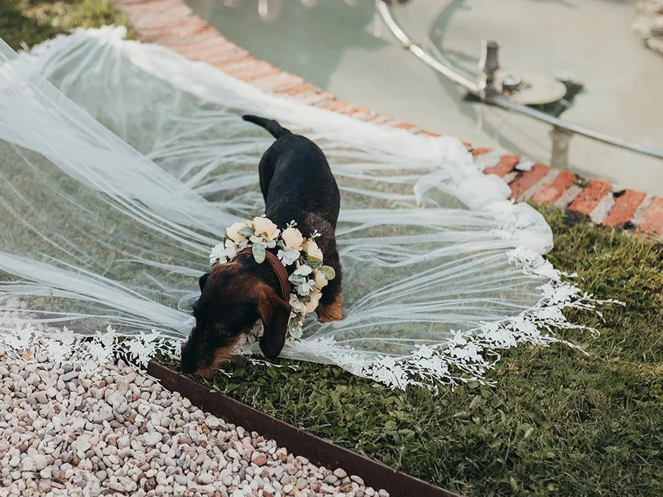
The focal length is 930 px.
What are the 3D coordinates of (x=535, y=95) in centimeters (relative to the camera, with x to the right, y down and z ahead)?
(113, -86, 536)

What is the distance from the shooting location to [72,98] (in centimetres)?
446

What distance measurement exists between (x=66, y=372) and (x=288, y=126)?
5.98 feet

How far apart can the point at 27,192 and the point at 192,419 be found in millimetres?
1315

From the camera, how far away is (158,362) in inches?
123

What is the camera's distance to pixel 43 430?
9.52 ft

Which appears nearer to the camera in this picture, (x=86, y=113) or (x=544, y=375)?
(x=544, y=375)

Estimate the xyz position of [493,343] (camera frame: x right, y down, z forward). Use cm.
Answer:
(57, 34, 334)

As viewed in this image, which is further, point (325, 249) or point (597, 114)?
point (597, 114)

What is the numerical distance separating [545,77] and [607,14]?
124 centimetres

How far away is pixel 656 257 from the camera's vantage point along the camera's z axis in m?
3.84

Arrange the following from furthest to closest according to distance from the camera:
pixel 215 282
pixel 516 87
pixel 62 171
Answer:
1. pixel 516 87
2. pixel 62 171
3. pixel 215 282

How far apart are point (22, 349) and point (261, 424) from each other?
3.03ft

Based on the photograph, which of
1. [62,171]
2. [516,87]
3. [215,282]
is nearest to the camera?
[215,282]

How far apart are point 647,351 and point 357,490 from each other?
1182 millimetres

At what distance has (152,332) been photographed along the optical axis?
3.26m

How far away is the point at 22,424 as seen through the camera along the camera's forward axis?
9.57ft

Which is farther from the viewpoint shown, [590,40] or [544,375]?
[590,40]

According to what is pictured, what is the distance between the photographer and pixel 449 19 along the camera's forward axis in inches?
249

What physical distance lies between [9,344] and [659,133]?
3670mm

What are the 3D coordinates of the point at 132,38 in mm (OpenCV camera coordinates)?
(-1130, -1195, 5228)

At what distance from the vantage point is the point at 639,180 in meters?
4.86

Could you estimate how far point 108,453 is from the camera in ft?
9.35
